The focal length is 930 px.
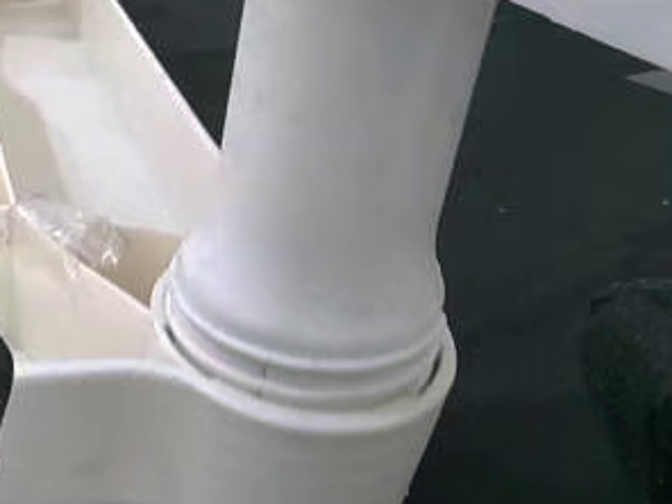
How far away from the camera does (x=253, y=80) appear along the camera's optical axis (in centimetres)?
14.5

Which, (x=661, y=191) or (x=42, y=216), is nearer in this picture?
(x=42, y=216)

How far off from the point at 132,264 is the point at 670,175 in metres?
0.27

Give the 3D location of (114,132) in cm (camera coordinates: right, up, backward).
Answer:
(-8.0, 4.3, -32.9)

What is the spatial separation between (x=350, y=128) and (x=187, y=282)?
4.3 centimetres

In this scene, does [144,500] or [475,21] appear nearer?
[475,21]

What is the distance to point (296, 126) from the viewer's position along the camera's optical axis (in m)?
0.14

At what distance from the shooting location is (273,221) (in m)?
0.15

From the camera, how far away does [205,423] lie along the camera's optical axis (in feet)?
0.53

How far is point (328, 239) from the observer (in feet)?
0.50

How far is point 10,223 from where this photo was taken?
7.30 inches

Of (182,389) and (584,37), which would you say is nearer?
(182,389)

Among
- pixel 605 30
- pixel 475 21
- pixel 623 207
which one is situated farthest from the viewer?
pixel 605 30

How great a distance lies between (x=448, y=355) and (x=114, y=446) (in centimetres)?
6.4

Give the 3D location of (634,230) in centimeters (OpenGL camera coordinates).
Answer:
(10.4, 0.8, -34.0)

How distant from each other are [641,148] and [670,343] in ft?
1.12

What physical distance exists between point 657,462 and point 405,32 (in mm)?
70

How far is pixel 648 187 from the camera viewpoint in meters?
0.38

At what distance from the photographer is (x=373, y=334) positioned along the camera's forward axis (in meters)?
0.16

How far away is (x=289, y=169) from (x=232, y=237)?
0.058ft

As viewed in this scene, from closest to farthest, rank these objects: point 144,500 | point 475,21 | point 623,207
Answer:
point 475,21, point 144,500, point 623,207

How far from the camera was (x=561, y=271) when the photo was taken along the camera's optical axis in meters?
0.30

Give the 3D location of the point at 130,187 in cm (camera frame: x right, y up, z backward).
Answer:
(-6.7, 2.1, -29.8)
